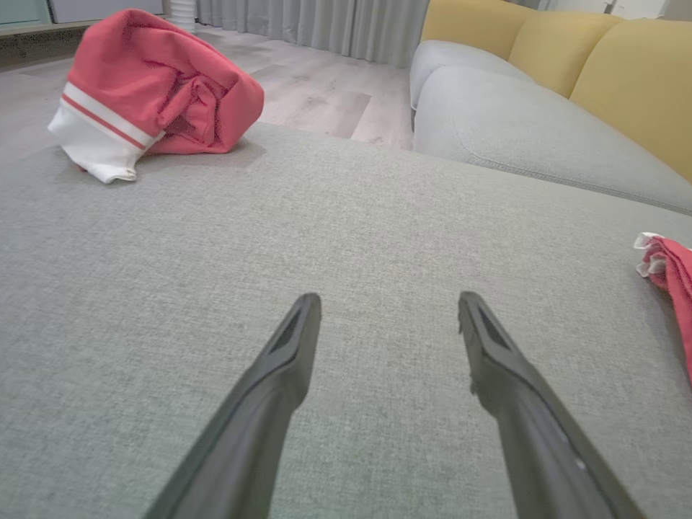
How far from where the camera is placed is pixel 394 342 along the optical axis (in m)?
0.184

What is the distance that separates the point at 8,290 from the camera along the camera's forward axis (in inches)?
7.53

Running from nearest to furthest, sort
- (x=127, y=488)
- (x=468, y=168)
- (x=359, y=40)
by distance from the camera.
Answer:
(x=127, y=488), (x=468, y=168), (x=359, y=40)

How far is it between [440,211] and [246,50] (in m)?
3.049

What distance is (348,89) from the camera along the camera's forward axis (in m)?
2.273

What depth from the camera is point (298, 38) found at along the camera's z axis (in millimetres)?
3422

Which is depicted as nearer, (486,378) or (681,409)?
(486,378)

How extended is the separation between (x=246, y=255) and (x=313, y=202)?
3.11 inches

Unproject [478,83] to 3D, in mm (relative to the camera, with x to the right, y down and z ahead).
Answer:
(404, -538, 1053)

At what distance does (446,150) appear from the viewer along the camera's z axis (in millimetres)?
691

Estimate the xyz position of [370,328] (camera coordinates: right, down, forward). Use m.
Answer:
(0.013, 0.037, 0.190)

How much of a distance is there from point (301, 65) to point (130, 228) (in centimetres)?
283.6

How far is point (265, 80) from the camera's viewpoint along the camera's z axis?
6.945ft

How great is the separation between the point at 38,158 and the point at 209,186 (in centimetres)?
15.1

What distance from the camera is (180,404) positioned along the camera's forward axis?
0.155 metres

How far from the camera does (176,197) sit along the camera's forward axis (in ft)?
0.883

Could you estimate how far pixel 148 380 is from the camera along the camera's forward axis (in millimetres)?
161

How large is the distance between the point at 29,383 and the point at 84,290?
5.2cm

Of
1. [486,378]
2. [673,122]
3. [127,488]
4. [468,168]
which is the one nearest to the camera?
[486,378]

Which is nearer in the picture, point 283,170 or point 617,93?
point 283,170

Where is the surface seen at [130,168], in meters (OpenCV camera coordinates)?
(-0.169, -0.071, 0.297)

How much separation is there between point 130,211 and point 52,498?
17.4cm

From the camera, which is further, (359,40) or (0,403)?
(359,40)
